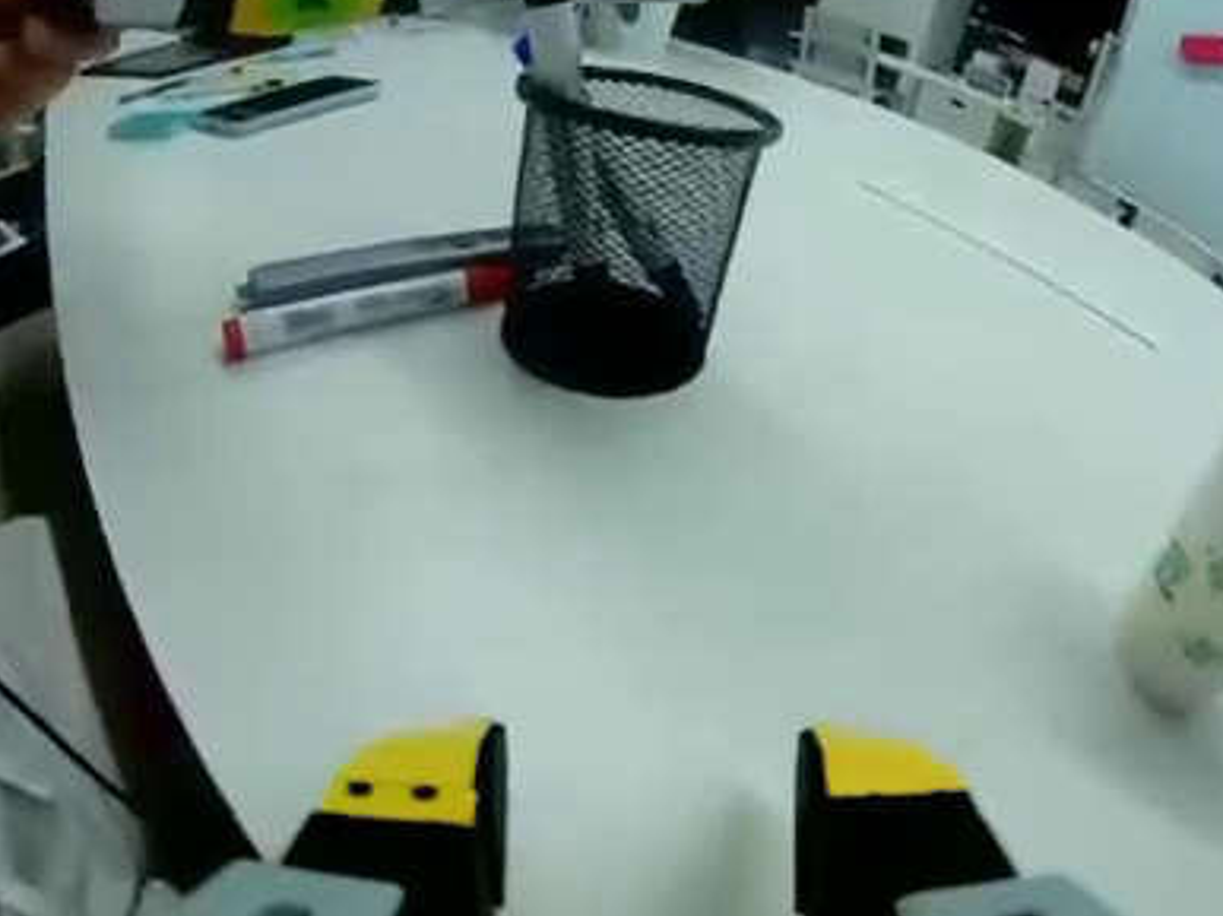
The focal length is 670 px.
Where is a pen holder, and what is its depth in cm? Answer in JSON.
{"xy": [638, 169], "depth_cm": 18.2}
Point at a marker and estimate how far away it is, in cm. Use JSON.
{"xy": [286, 328], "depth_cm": 21.3}
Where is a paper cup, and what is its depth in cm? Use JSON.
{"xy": [1202, 613], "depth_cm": 13.9}
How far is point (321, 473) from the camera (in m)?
0.176
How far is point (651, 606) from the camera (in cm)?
16.5
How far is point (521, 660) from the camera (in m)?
0.145
